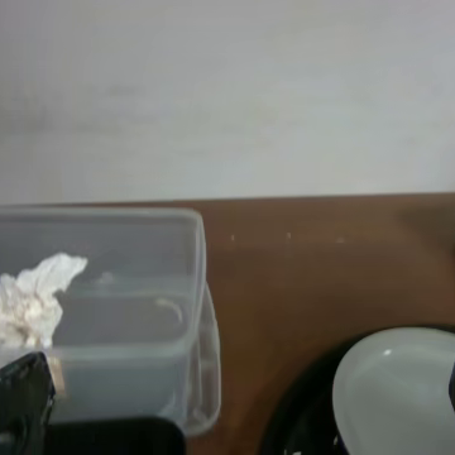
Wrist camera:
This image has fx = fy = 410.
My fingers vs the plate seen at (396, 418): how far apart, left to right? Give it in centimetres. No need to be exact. I'd say 11 centimetres to the right.
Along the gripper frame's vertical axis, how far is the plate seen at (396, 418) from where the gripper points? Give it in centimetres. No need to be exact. Go 21 centimetres down.
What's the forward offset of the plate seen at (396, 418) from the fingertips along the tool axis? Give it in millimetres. The plate seen at (396, 418): 157 millimetres.
